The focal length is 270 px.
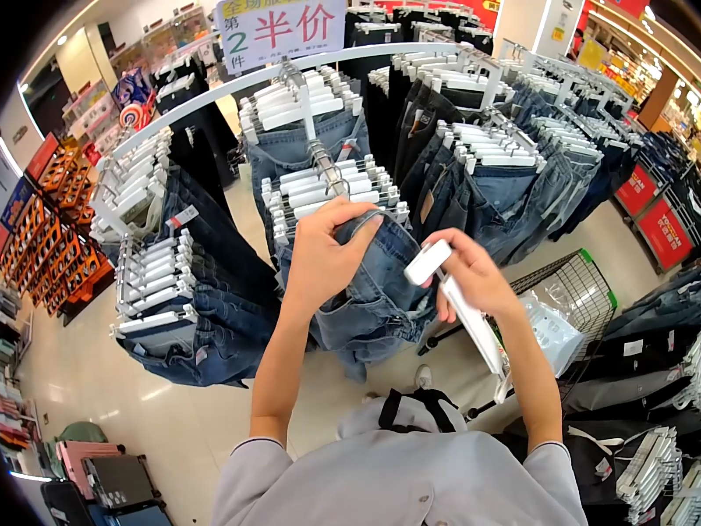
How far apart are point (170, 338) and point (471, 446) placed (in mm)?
736

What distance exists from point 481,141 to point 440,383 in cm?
127.7

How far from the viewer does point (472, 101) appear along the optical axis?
0.701 metres

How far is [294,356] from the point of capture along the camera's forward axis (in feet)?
1.006

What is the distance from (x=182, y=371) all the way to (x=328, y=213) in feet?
2.521

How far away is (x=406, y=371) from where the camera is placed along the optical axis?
151.9 cm

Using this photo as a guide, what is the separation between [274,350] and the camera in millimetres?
304

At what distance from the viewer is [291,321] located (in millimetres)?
279

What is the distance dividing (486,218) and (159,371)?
1.161 metres

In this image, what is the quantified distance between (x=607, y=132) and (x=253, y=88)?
5.647 ft

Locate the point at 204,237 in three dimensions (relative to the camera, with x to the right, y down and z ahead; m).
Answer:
(-0.427, -0.079, 0.696)

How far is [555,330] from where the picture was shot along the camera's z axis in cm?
96.8

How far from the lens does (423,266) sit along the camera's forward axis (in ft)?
0.981

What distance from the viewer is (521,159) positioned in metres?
0.667

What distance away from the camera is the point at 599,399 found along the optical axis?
28.91 inches

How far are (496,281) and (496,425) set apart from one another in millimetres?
1350

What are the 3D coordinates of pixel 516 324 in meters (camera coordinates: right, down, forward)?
(0.219, 0.080, 0.300)

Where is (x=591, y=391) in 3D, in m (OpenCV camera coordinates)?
(1.167, 0.616, 0.793)
